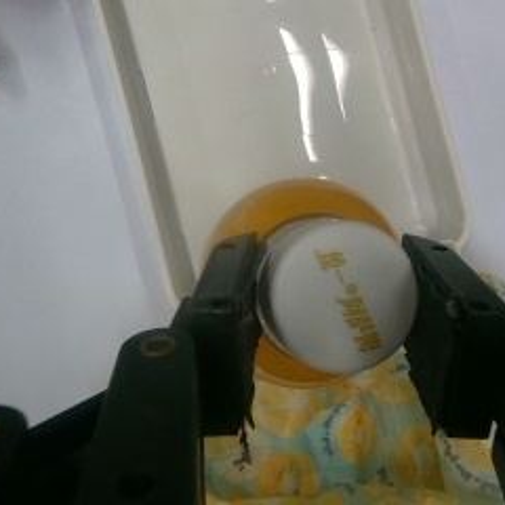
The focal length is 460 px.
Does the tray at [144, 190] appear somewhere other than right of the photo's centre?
yes
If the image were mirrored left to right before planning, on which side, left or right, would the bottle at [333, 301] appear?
left
